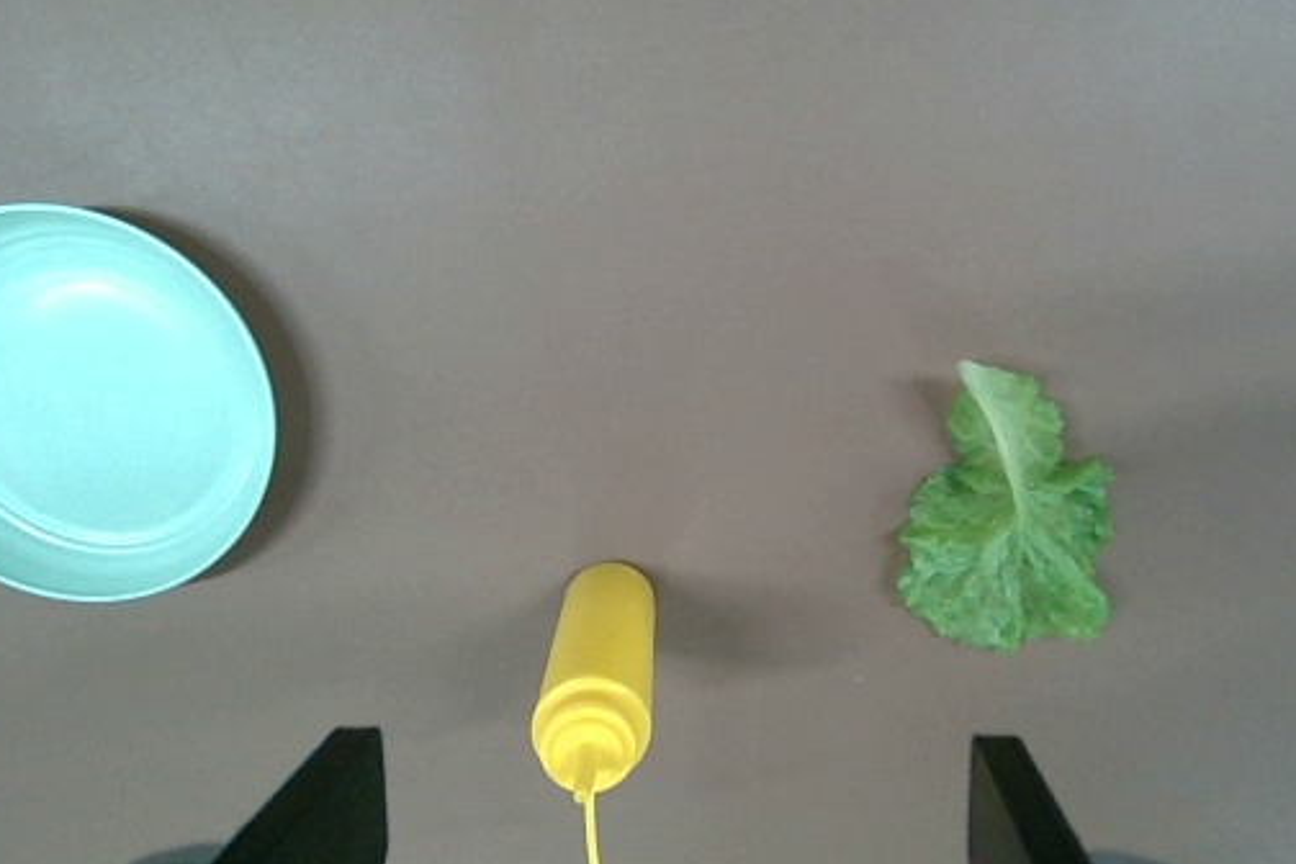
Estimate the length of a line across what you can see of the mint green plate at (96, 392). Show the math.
Physical size ~ 19.5 cm
Edges: (99, 214), (99, 600)
Apparent size = 600 - 214 = 386 px
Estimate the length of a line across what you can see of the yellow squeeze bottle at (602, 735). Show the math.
Physical size ~ 4.8 cm
Edges: (532, 719), (647, 746)
Apparent size = sqrt((647 - 532)**2 + (746 - 719)**2) = 118 px
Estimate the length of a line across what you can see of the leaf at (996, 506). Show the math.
Physical size ~ 10.3 cm
Edges: (911, 506), (1107, 506)
Apparent size = 1107 - 911 = 196 px
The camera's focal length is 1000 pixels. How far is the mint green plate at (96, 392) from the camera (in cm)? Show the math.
Depth = focal length * physical size / apparent size = 1000 * 19.5 / 386 = 50.5 cm
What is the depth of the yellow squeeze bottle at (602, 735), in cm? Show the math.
Depth = focal length * physical size / apparent size = 1000 * 4.8 / 118 = 40.7 cm
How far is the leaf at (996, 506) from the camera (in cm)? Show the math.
Depth = focal length * physical size / apparent size = 1000 * 10.3 / 196 = 52.6 cm
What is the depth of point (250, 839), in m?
0.118
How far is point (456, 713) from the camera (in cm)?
54.8
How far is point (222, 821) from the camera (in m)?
0.560
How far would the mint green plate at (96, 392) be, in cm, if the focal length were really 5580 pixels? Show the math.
Depth = focal length * physical size / apparent size = 5580 * 19.5 / 386 = 281.9 cm
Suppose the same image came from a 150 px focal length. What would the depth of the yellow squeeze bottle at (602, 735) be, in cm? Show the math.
Depth = focal length * physical size / apparent size = 150 * 4.8 / 118 = 6.1 cm
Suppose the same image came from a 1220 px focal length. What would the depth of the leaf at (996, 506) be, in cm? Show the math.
Depth = focal length * physical size / apparent size = 1220 * 10.3 / 196 = 64.1 cm
